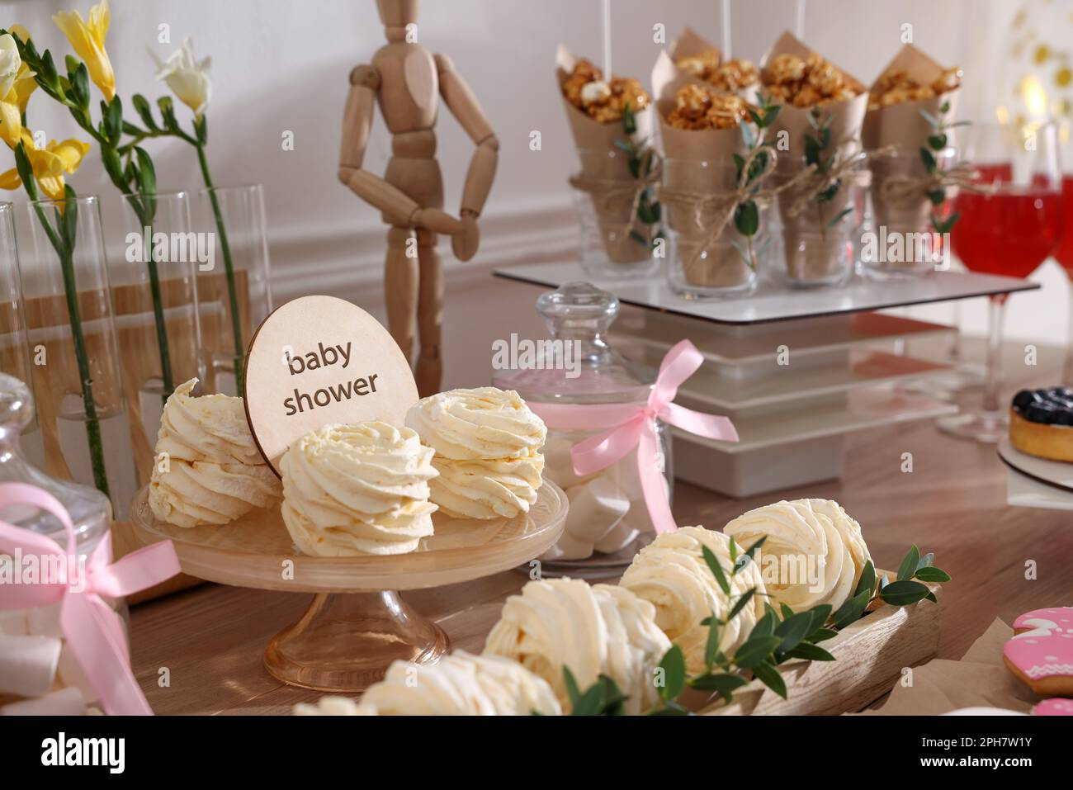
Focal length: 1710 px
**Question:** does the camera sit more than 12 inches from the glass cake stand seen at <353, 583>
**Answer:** Yes.

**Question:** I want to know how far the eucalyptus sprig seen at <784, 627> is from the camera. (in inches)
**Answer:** Around 27.6 inches.

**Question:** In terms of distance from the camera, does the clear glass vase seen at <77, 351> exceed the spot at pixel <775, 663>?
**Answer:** Yes.

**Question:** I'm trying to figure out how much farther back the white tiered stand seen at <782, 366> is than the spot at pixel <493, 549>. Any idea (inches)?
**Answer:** The white tiered stand seen at <782, 366> is 11.6 inches farther back.

